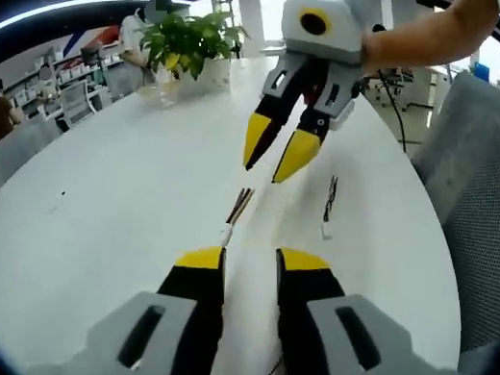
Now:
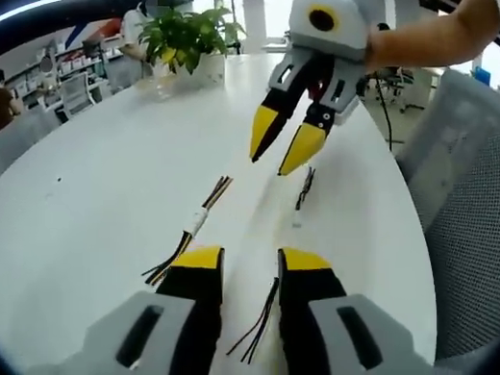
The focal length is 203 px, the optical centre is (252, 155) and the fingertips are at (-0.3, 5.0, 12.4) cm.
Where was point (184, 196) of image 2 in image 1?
[192, 206]
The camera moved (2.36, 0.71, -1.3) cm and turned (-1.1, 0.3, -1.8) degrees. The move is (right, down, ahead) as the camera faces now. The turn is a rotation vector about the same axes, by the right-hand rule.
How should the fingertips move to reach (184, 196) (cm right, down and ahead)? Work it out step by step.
Same point in image 1: (192, 206)
Lens distortion: too large to triangulate
Depth by eye ~ 23.5 cm
Right of the camera ~ -8.4 cm
Down from the camera ~ 5.1 cm
Offset = (right, down, depth) - fingertips = (-8.4, 5.1, 23.5) - (-0.3, 5.0, 12.4) = (-8.1, 0.1, 11.1) cm
Between the fingers? no
